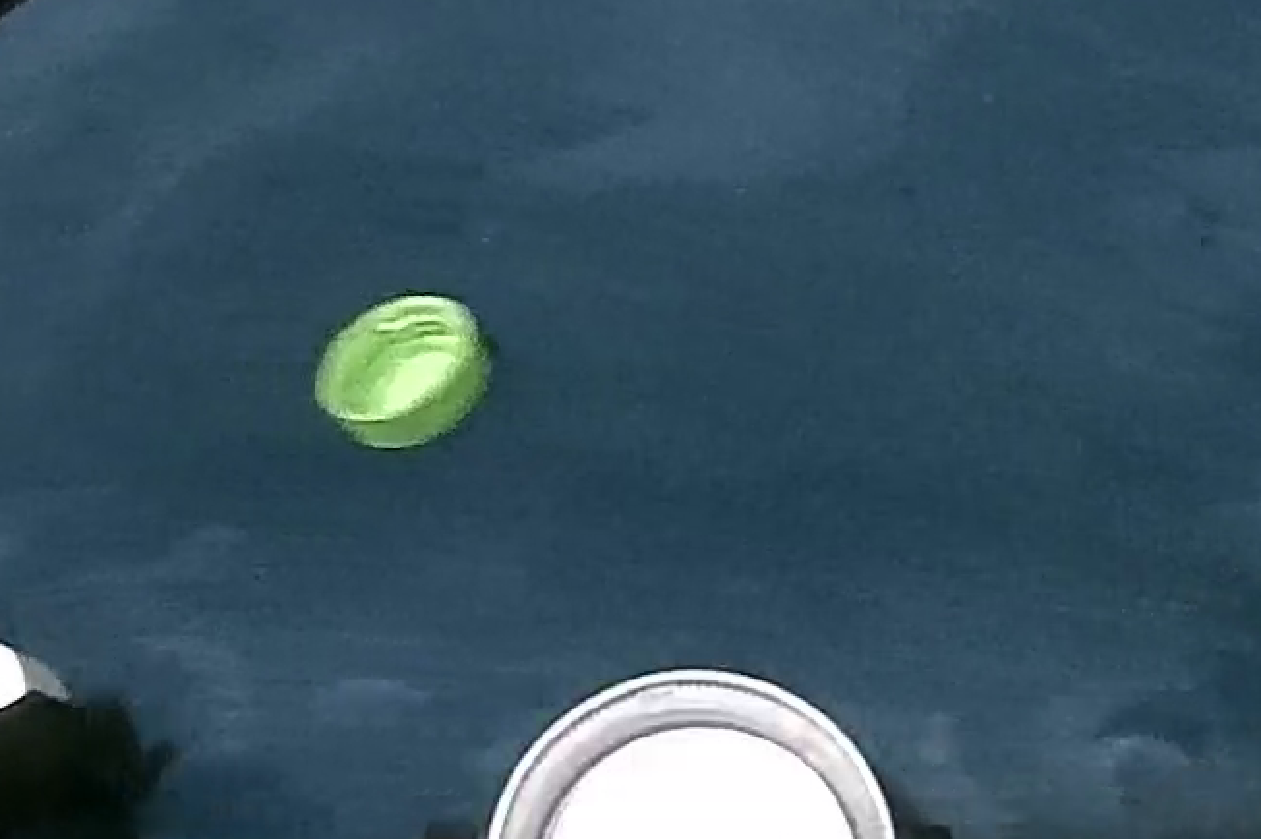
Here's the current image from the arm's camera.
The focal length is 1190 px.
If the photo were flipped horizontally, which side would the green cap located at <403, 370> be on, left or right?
right

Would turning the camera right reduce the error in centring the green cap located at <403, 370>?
no

